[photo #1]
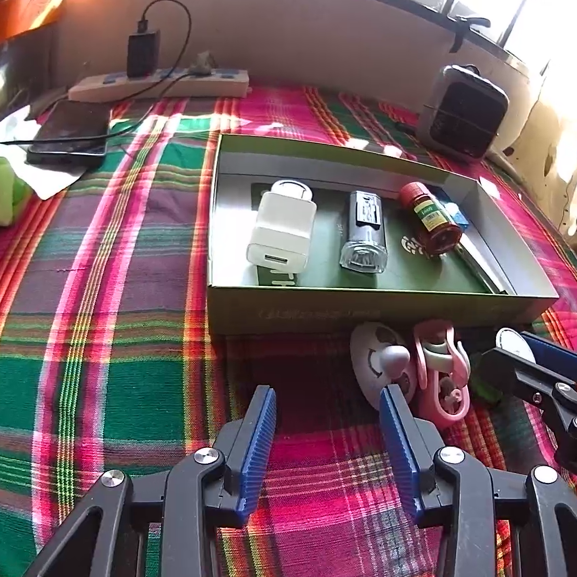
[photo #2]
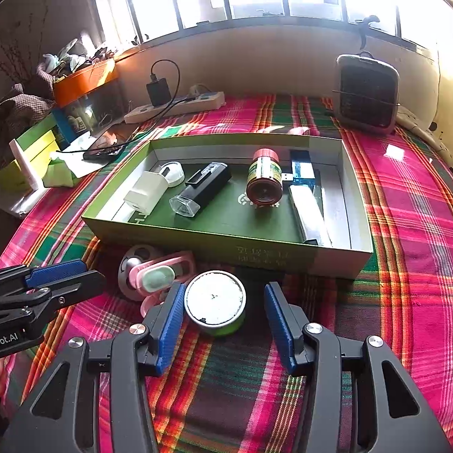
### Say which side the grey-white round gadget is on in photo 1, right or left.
right

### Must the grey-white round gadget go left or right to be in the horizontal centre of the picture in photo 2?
right

